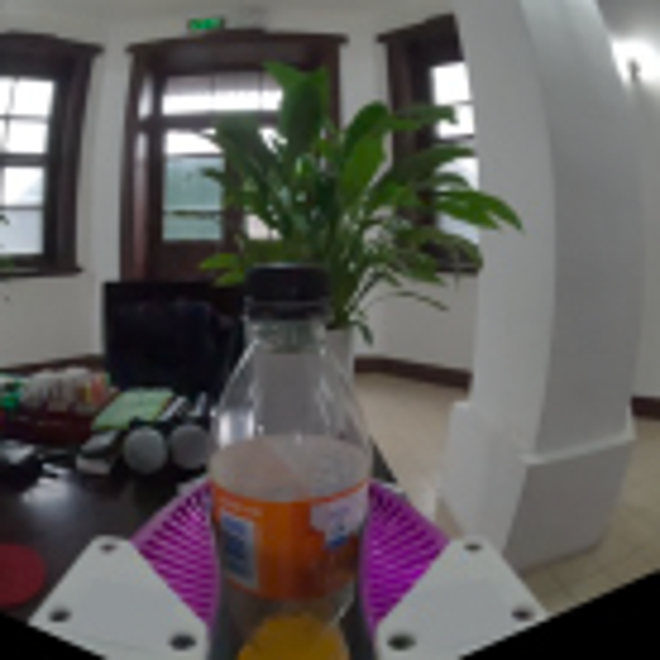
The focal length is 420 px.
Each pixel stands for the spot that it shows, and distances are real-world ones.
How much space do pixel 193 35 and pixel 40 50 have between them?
130.8cm

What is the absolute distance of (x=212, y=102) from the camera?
3.190 m

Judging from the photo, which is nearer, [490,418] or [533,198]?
[533,198]

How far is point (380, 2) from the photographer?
2638mm

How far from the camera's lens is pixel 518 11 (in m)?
0.777

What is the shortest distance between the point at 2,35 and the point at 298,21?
2.490 metres

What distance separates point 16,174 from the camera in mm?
2466

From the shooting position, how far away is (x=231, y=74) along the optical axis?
315.4 cm

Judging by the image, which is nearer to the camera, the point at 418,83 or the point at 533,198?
the point at 533,198

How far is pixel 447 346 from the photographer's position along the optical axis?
3.188 meters

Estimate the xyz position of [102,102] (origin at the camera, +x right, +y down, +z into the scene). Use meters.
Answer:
(-1.865, -1.916, 2.745)

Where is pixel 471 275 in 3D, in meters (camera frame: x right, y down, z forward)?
(1.067, -0.402, 3.002)

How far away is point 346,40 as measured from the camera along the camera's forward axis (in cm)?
286.8

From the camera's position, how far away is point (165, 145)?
320.7 centimetres

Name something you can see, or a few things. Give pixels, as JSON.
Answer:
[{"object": "bottle", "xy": [289, 490]}]

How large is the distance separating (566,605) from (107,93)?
422.2 cm

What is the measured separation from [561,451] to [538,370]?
10.15 inches

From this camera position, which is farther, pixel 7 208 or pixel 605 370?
pixel 7 208
